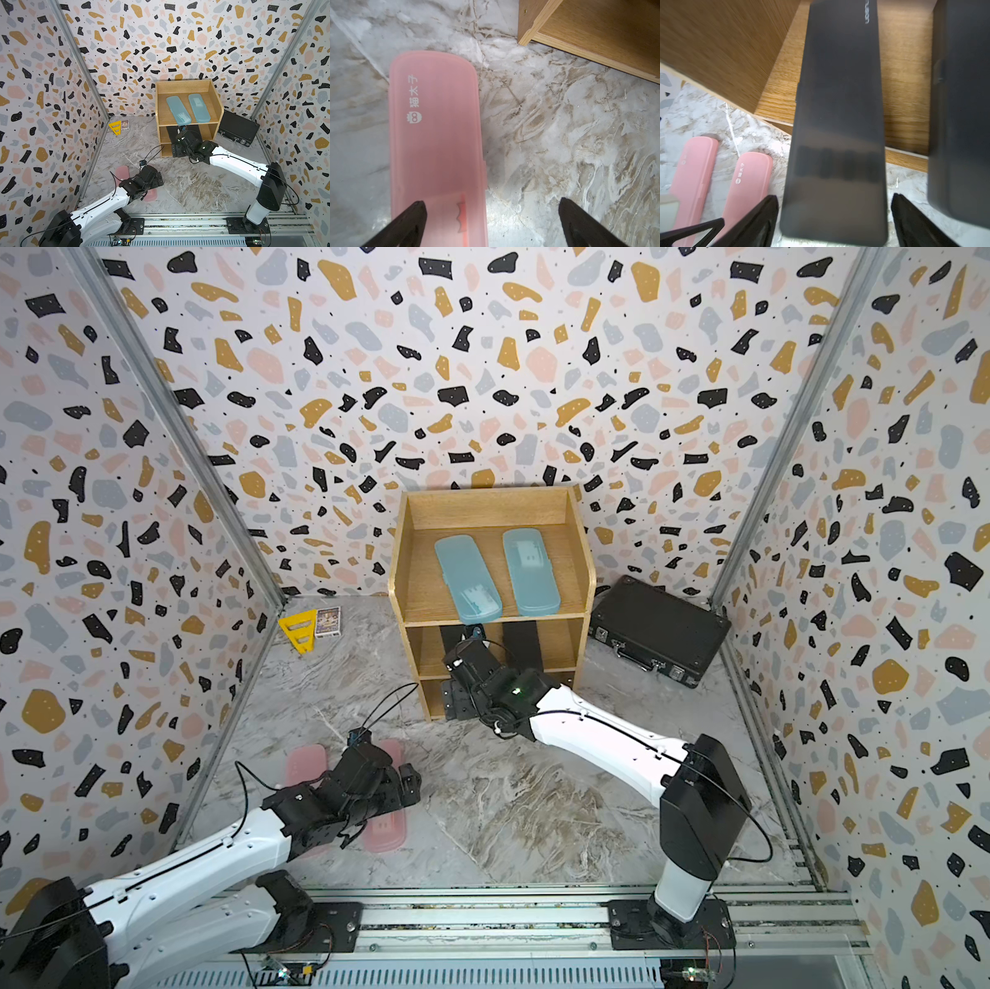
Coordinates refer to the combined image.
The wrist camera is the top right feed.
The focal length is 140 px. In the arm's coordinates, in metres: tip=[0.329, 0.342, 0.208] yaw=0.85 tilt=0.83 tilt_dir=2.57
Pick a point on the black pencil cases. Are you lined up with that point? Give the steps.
Black pencil cases: pixel (839, 107)
Going straight down, the gripper lands at: (836, 202)
Gap right in the image ~ 0.004 m
Gap up in the image ~ 0.062 m
Image right, in the arm's axes = (cos(yaw), sin(yaw)) = (cos(0.85), sin(0.85)) = (0.660, 0.751)
Image up, in the arm's axes = (-sin(yaw), cos(yaw)) = (-0.751, 0.660)
Move = gap right * image right + gap up * image up = 0.004 * (0.660, 0.751) + 0.062 * (-0.751, 0.660) = (-0.044, 0.044) m
New position = tip + move = (0.329, 0.342) + (-0.044, 0.044) = (0.285, 0.386) m
Length of the move = sqrt((-0.044)**2 + 0.044**2) = 0.062 m
Lined up (within 0.02 m)? 0.062 >= 0.02, so no
